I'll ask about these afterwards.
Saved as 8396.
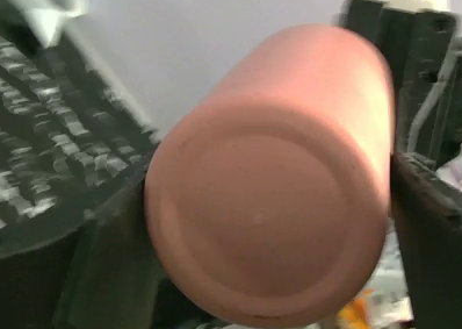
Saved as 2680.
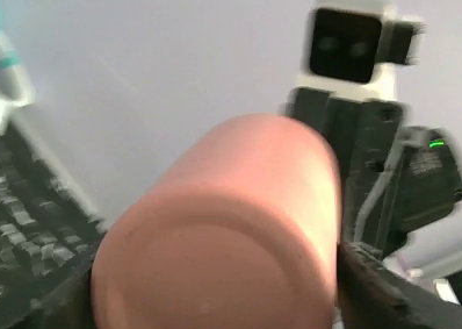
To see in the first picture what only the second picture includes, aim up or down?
Up.
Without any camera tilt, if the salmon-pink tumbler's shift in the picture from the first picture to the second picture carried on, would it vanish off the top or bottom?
Bottom.
